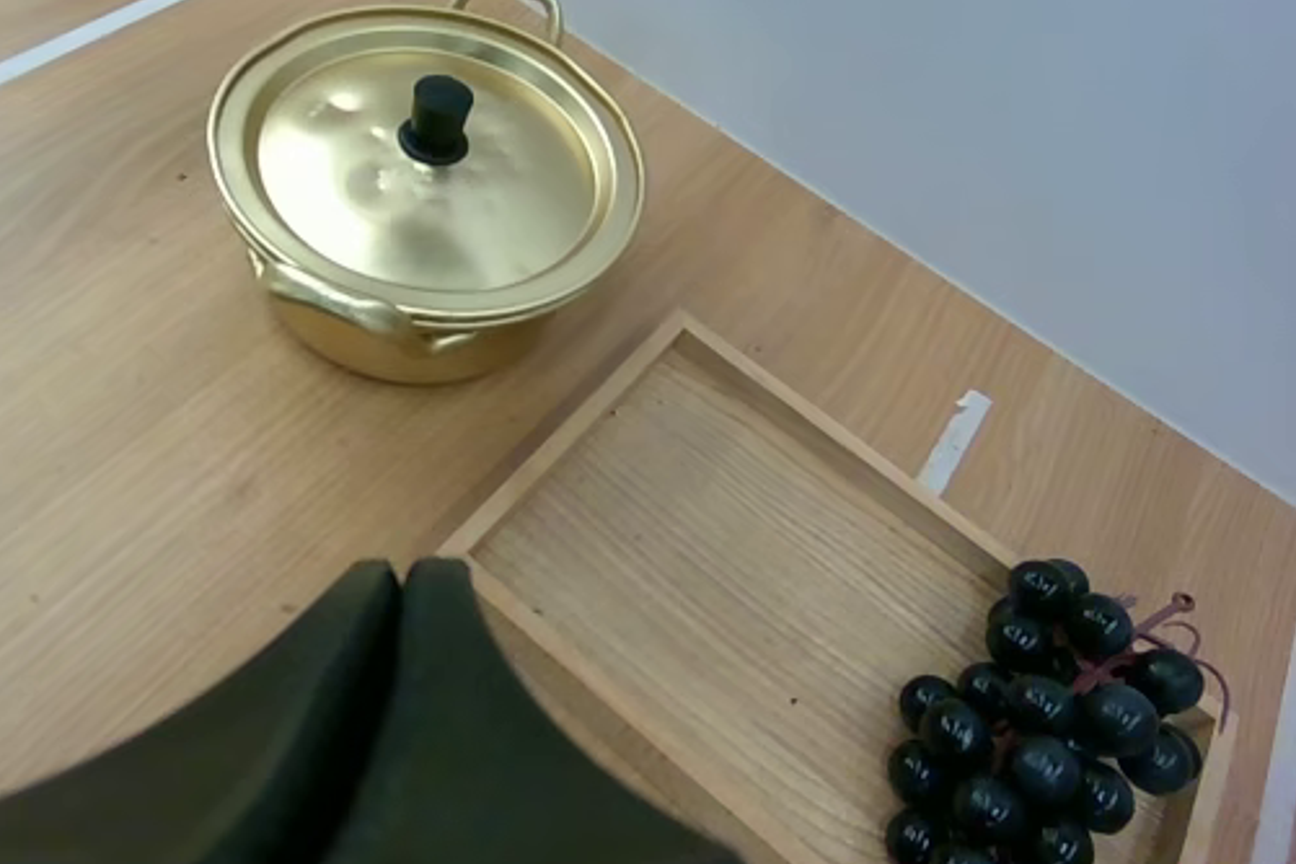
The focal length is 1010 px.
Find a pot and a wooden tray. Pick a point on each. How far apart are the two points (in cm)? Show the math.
Pot: pixel (430, 179), depth ~ 37.4 cm
Wooden tray: pixel (712, 580), depth ~ 37.4 cm
Offset in the image plane ~ 18.3 cm
Depth offset = 37.4 - 37.4 = 0.0 cm
Distance = sqrt(offset in the image plane**2 + depth offset**2) = sqrt(18.3**2 + 0.0**2) = 18.3 cm
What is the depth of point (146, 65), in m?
0.490
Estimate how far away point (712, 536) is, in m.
0.386
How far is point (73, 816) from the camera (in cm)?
5.6
